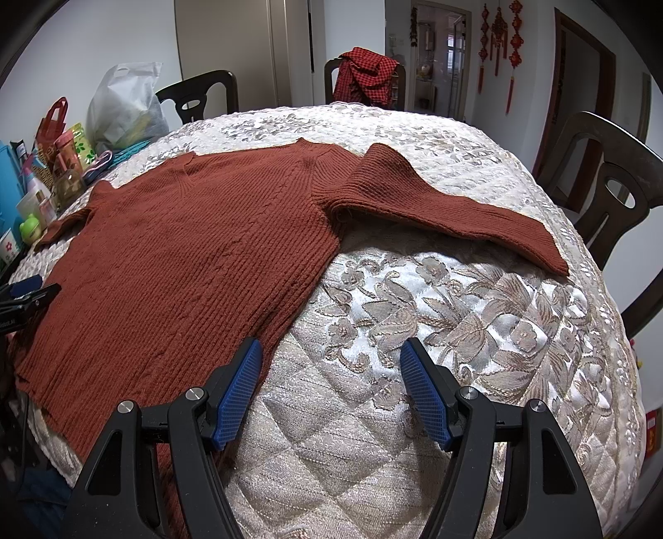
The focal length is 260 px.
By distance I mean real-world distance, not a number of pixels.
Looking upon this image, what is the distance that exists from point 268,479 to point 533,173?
256.2 cm

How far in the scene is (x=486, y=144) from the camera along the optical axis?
38.9 cm

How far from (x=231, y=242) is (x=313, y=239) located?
5.9cm

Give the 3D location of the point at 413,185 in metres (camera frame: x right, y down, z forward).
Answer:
(0.073, -0.081, 0.205)

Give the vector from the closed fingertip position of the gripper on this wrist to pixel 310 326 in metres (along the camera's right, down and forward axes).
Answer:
(-0.012, -0.011, 0.006)

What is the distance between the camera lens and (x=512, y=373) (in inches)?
4.18

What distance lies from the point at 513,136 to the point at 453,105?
1586 mm

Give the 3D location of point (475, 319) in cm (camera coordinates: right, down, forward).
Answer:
(8.6, 2.4, 13.3)

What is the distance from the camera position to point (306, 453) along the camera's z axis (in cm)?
9.1

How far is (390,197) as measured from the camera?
0.190 metres

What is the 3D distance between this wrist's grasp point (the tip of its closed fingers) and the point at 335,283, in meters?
0.043

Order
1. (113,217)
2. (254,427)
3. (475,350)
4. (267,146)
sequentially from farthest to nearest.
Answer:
(267,146) → (113,217) → (475,350) → (254,427)

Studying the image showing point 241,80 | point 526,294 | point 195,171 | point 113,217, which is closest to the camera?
point 526,294

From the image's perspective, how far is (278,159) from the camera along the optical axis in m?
0.277

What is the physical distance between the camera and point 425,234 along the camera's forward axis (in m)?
0.186

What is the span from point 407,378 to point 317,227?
119 millimetres

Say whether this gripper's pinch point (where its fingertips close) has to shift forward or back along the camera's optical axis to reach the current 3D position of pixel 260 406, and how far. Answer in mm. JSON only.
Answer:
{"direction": "back", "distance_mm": 23}

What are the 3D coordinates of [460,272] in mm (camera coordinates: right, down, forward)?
(89, -4, 158)

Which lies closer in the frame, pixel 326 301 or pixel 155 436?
pixel 155 436

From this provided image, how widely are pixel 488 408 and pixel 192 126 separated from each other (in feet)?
2.767

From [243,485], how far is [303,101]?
146.2cm

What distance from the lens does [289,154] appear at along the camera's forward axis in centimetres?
29.1

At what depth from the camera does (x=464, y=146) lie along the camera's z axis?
1.177 feet

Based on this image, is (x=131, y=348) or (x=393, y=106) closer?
(x=131, y=348)

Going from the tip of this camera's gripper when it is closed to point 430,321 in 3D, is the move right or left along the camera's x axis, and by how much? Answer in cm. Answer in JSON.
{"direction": "right", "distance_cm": 5.5}

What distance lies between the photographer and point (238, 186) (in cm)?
23.8
